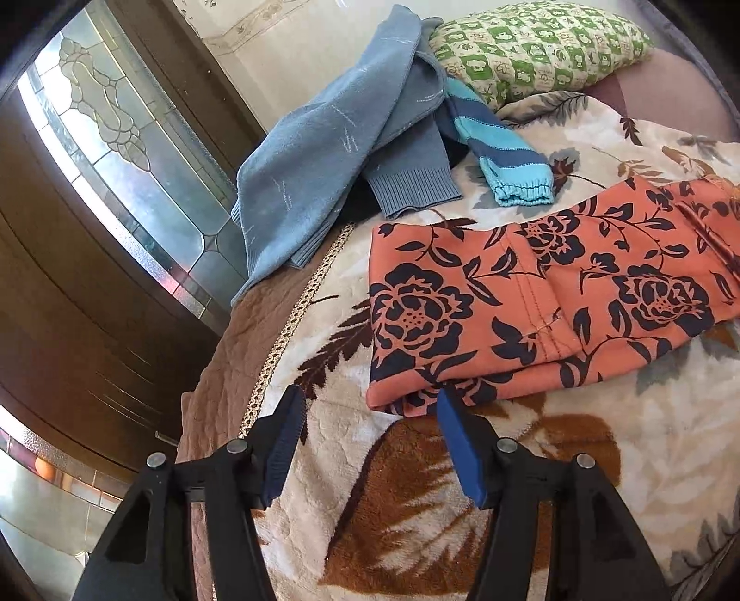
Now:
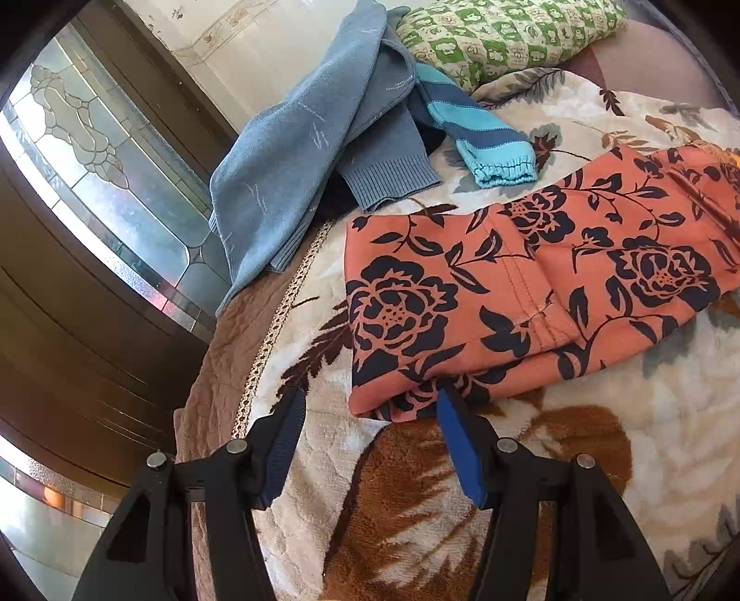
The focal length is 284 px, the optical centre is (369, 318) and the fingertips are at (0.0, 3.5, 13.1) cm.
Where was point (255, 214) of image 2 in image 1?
[278, 209]
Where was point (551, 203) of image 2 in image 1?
[565, 226]
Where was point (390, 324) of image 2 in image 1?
[410, 326]
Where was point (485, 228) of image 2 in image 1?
[502, 246]
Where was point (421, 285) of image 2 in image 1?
[440, 293]
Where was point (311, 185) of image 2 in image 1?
[337, 187]
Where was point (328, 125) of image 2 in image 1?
[359, 130]
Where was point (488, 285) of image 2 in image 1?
[501, 299]
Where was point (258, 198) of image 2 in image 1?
[284, 194]
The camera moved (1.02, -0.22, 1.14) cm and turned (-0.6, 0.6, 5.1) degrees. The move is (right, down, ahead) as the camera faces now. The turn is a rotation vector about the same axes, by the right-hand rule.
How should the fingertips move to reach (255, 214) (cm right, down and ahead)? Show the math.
Match in image 1: (278, 209)
Lens distortion: too large to triangulate
Depth ~ 28.6 cm
Right of the camera ~ -12.8 cm
Down from the camera ~ -11.6 cm
From the fingertips = (right, down, depth) - fingertips = (-12.8, -11.6, 28.6) - (0.0, 3.5, 13.1) = (-12.8, -15.1, 15.5) cm
Is that point where the fingertips would close? no
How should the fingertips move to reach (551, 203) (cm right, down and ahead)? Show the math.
Match in image 1: (565, 226)
Lens distortion: too large to triangulate
Depth ~ 16.7 cm
Right of the camera ~ 13.6 cm
Down from the camera ~ -8.6 cm
From the fingertips = (right, down, depth) - fingertips = (13.6, -8.6, 16.7) - (0.0, 3.5, 13.1) = (13.6, -12.1, 3.6) cm
Is that point where the fingertips would close? no
